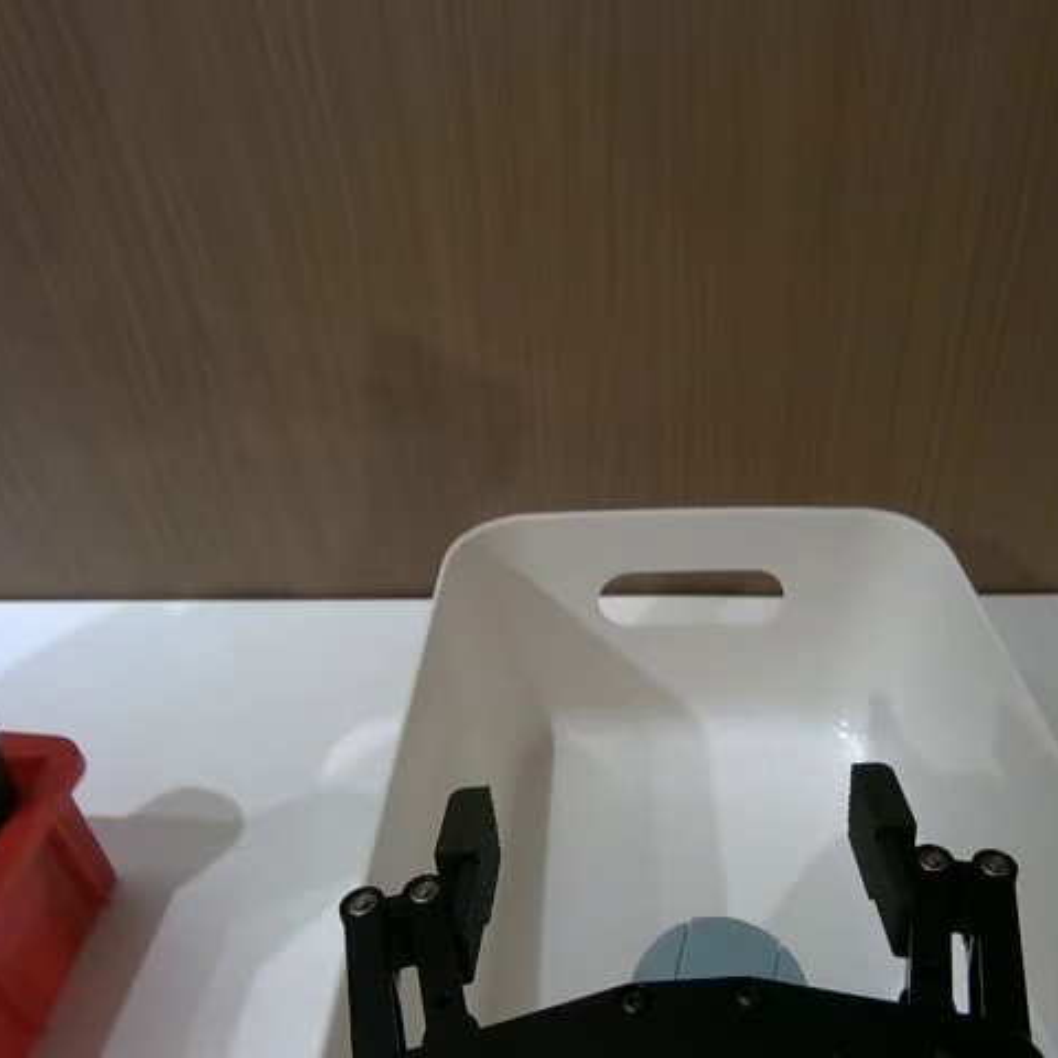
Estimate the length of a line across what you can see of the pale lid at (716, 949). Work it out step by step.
True span: about 4.1 cm
Edges: (647, 949), (790, 951)
Span in pixels = sqrt((790 - 647)^2 + (951 - 949)^2) = 143 px
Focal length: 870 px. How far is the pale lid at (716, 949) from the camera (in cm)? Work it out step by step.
Distance = focal length * true span / span in pixels = 870 * 4.1 / 143 = 24.9 cm
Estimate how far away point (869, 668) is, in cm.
38.5
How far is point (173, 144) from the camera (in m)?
0.350
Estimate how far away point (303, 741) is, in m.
0.409
